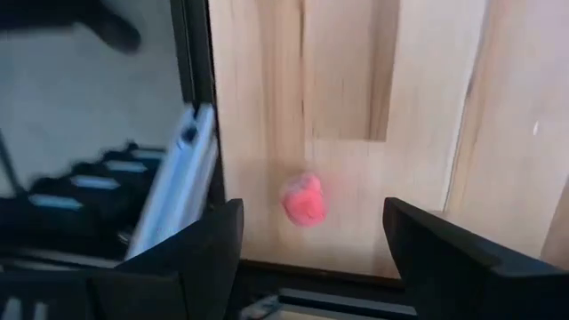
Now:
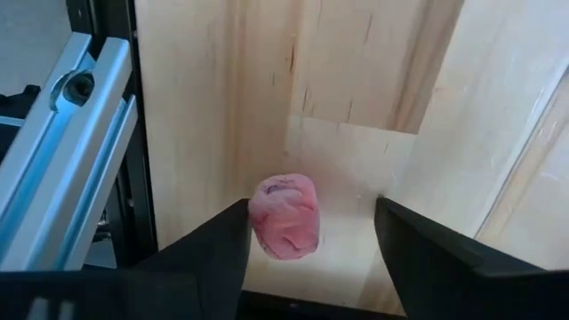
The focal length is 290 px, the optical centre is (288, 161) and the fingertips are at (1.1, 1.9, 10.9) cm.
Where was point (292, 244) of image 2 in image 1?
[307, 213]
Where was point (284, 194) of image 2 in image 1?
[300, 183]
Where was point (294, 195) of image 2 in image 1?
[306, 183]
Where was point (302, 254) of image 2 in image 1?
[316, 222]
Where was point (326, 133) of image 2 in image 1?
[329, 149]
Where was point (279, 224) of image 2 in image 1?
[297, 201]
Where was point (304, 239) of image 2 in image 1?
[314, 210]
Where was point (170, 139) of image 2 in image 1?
[235, 159]
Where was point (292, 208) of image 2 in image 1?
[305, 190]
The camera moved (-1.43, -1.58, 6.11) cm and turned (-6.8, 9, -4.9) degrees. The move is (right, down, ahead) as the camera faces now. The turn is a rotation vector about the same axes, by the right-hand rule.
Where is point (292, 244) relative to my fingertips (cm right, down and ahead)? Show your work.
In image 1: (307, 213)
Lens distortion: small
Without the rotation = (307, 213) rotated by (6.8, -9, 4.9) degrees = (258, 178)
Parallax in y = 178 - 244 = -66 px
Pixels from centre = 178 - 161 = 17 px
Depth = (focal length * move down - pixels from centre * move ahead) / parallax = (290 * (-1.58) - 17 * 6.11) / (-66) = (-458.2 - 103.87) / (-66) = -562.07 / (-66) = 8.5 cm
Right of the camera = (x - centre x) * depth / focal length = (292 - 288) * 8.5 / 290 = 0.1 cm
Down from the camera = (y - centre y) * depth / focal length = (244 - 161) * 8.5 / 290 = 2.4 cm
From the fingertips = (right, down, depth) - fingertips = (0.1, 2.4, 8.5) - (1.1, 1.9, 10.9) = (-1.0, 0.5, -2.4) cm
If I closed now, would that point be between the fingertips? yes
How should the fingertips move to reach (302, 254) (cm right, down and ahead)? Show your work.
In image 1: (316, 222)
Lens distortion: small
Without the rotation = (316, 222) rotated by (6.8, -9, 4.9) degrees = (266, 187)
Parallax in y = 187 - 254 = -67 px
Pixels from centre = 187 - 161 = 26 px
Depth = (focal length * move down - pixels from centre * move ahead) / parallax = (290 * (-1.58) - 26 * 6.11) / (-67) = (-458.2 - 158.86) / (-67) = -617.06 / (-67) = 9.2 cm
Right of the camera = (x - centre x) * depth / focal length = (302 - 288) * 9.2 / 290 = 0.4 cm
Down from the camera = (y - centre y) * depth / focal length = (254 - 161) * 9.2 / 290 = 3.0 cm
From the fingertips = (right, down, depth) - fingertips = (0.4, 3.0, 9.2) - (1.1, 1.9, 10.9) = (-0.7, 1.1, -1.7) cm
If I closed now, would that point be between the fingertips? yes
